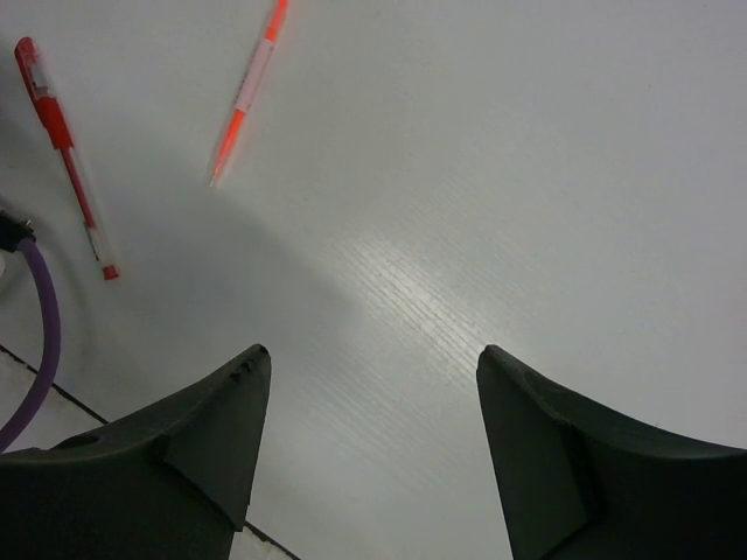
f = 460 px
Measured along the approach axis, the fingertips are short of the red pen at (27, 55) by 20 cm.
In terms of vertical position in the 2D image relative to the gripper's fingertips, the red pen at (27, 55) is further up.
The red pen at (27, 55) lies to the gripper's left.
